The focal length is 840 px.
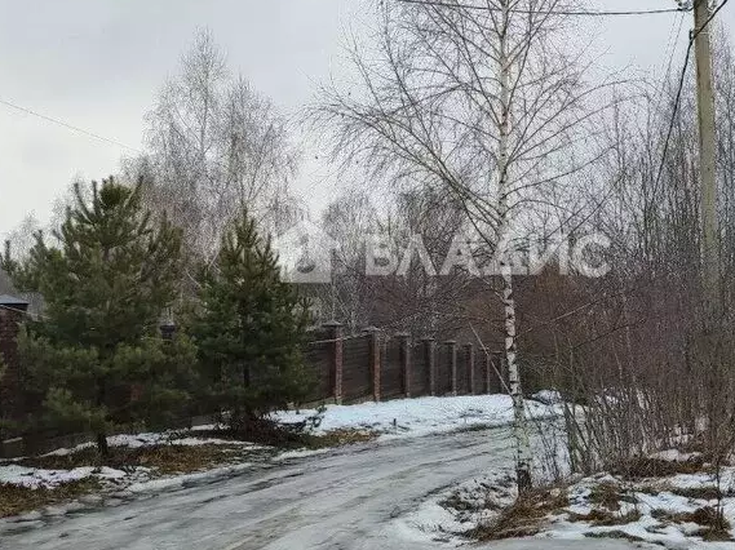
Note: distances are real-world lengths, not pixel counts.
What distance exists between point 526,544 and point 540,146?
191 inches

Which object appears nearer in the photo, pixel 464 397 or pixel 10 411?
pixel 10 411

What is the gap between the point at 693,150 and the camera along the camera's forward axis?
43.0 ft

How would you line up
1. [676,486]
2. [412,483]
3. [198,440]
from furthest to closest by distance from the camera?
[198,440] > [412,483] > [676,486]

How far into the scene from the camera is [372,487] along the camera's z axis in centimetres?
1108

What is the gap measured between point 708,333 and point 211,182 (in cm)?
2282

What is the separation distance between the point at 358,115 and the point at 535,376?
4.57 m

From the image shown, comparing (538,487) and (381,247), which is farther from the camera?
(381,247)

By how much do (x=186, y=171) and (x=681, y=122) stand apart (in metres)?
19.7

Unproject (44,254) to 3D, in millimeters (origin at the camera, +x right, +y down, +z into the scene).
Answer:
(-4826, -314, 13051)

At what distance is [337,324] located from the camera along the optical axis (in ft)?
78.0

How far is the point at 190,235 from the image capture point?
95.1 ft

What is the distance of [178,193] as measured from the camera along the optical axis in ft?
97.0

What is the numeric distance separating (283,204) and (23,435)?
60.8 ft

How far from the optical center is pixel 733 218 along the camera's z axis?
40.4ft

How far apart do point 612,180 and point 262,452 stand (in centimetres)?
811

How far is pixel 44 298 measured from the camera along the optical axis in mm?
12876

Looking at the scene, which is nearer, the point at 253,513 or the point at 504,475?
the point at 253,513

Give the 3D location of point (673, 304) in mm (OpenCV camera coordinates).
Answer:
(3473, 329, 9228)

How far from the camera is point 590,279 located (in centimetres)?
1018

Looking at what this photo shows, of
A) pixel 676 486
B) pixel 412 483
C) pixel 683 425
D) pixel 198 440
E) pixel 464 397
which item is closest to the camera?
pixel 676 486

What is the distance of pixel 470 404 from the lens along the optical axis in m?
27.8

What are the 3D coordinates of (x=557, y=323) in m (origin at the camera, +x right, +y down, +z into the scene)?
(2.33, 0.59, 10.07)
